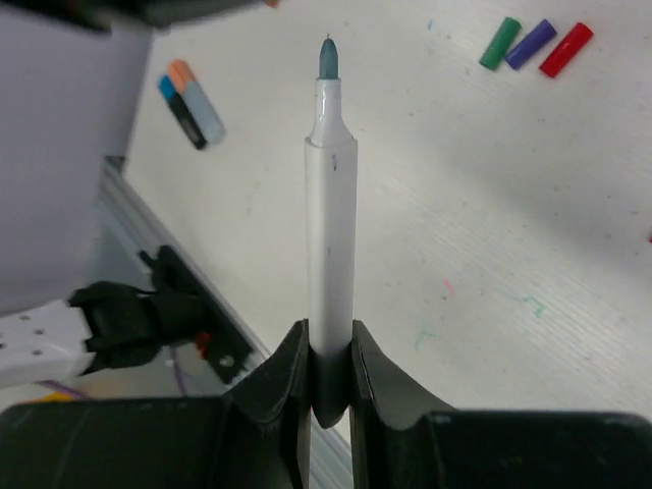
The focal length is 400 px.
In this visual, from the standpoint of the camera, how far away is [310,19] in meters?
0.363

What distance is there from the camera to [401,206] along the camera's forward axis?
1.075 feet

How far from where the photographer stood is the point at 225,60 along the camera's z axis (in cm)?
44.0

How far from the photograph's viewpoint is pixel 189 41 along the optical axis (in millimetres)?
476

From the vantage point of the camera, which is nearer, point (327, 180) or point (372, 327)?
point (327, 180)

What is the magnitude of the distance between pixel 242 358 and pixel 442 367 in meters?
0.245

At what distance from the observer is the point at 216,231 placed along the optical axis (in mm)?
487

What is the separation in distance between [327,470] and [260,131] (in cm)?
35.8

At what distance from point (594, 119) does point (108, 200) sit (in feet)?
2.160

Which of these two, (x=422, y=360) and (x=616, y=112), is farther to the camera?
(x=422, y=360)

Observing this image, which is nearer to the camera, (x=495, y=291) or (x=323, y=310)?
(x=323, y=310)

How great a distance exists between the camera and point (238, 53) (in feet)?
1.396

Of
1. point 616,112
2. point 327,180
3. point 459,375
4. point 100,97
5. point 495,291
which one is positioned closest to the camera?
point 327,180

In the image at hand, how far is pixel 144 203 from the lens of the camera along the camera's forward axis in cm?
58.7

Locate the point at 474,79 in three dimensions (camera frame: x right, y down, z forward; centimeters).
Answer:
(9.9, -12.1, 28.1)

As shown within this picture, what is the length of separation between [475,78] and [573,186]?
100 millimetres

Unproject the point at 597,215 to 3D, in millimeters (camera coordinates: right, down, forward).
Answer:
(163, -22, 245)

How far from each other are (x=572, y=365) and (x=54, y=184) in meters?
0.677

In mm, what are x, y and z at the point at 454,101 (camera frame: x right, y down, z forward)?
(88, -109, 291)

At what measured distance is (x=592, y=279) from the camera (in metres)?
0.251

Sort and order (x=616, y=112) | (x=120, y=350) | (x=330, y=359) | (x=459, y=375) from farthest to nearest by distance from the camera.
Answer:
(x=120, y=350) > (x=459, y=375) > (x=616, y=112) > (x=330, y=359)

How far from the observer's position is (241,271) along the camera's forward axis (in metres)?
0.466

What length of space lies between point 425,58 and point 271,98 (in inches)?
6.62
